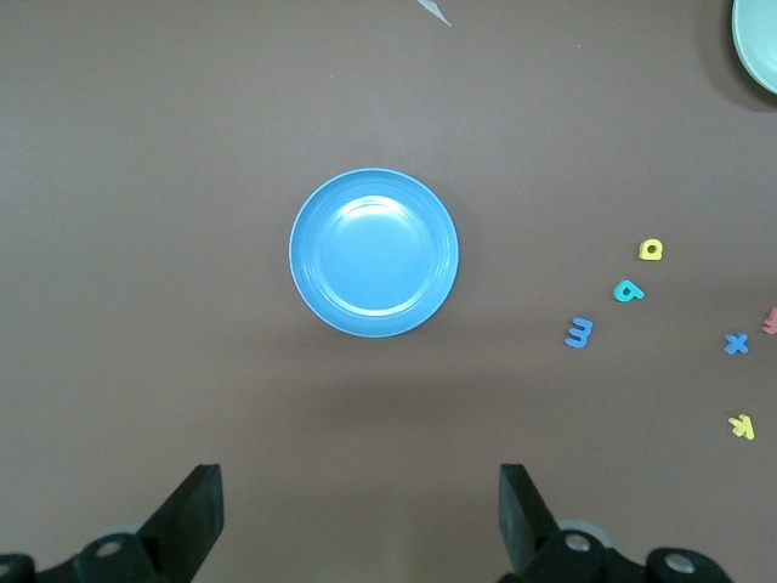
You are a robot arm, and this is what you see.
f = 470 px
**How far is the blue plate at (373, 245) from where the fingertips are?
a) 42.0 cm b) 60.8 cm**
a

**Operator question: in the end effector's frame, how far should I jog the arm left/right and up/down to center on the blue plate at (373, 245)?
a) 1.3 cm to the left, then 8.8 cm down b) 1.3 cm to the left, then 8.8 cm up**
b

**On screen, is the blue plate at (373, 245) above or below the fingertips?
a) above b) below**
a

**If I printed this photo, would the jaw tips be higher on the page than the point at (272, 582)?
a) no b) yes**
b

